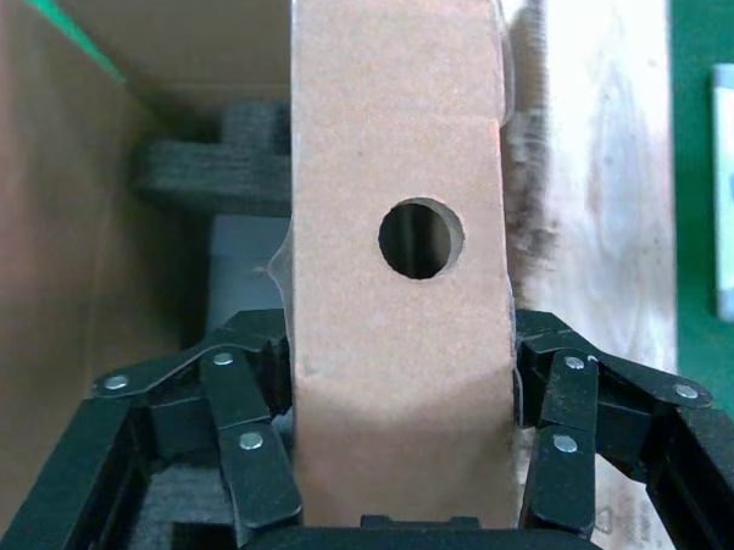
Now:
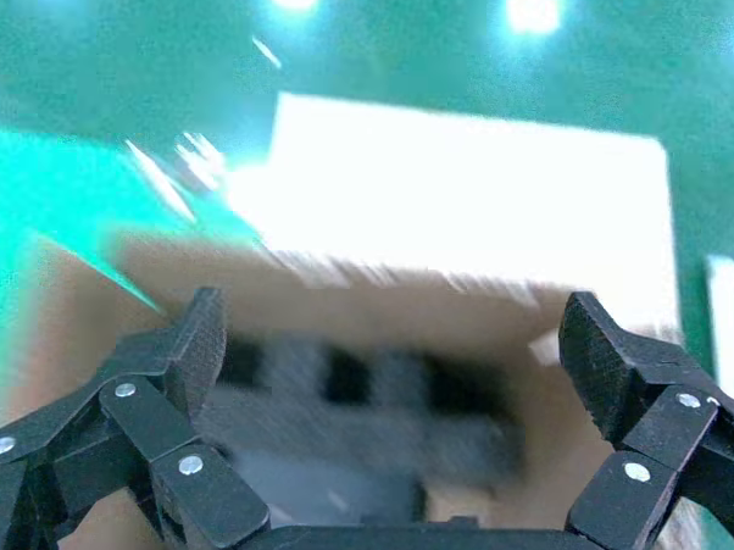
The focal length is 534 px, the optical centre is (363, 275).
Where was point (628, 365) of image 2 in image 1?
on the gripper
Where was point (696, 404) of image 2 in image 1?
on the gripper
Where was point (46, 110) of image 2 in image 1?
out of view
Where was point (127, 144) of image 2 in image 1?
out of view
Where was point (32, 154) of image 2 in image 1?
out of view
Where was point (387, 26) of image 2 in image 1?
out of view
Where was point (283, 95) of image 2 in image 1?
out of view
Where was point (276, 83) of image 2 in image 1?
out of view
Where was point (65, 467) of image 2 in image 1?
on the gripper
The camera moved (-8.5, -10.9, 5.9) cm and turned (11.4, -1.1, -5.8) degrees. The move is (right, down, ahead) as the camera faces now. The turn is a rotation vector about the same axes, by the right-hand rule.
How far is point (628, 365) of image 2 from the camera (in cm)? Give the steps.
Match in image 1: it moves with the camera, so can't triangulate
Estimated depth ≈ 11.2 cm
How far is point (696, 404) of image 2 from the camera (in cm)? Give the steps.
Match in image 1: it moves with the camera, so can't triangulate
Estimated depth ≈ 9.9 cm
